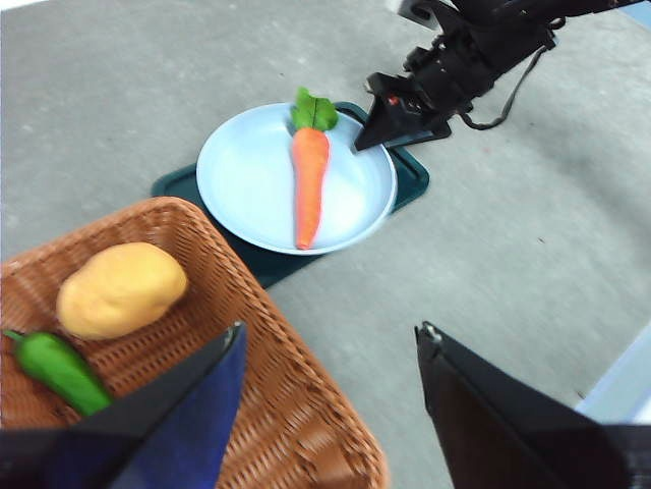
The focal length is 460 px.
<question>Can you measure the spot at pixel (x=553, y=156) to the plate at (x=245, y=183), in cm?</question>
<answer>38.2</answer>
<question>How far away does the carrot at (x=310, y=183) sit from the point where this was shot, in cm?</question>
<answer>48.2</answer>
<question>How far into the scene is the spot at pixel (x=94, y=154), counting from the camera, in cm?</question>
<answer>50.1</answer>
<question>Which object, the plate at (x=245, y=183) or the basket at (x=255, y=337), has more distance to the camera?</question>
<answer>plate</answer>
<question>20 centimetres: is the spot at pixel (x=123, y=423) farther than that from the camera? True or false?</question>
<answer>False.</answer>
